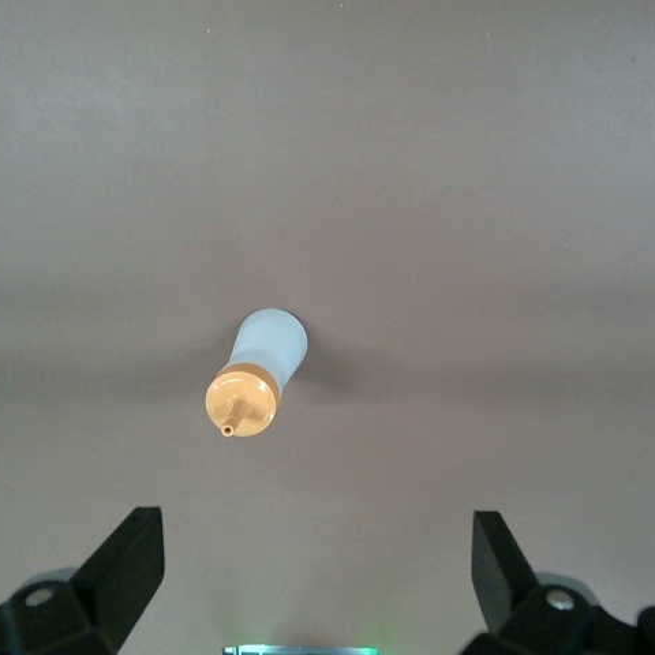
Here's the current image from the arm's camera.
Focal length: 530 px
gripper lateral delta to the sauce bottle at (258, 375) = Left: 59 mm
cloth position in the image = Cloth not visible
